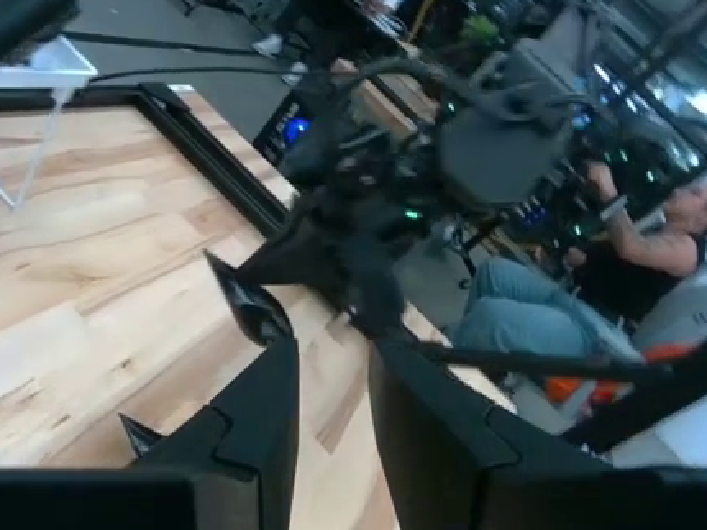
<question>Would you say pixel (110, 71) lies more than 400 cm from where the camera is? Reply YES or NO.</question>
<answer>NO</answer>
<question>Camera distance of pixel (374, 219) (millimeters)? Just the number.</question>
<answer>371</answer>
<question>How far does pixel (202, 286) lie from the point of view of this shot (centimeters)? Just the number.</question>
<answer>56.7</answer>
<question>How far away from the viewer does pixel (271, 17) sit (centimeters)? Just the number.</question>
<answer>458.5</answer>
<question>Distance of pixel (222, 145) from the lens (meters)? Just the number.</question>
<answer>0.792</answer>
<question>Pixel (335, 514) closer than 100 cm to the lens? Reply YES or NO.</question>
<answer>YES</answer>
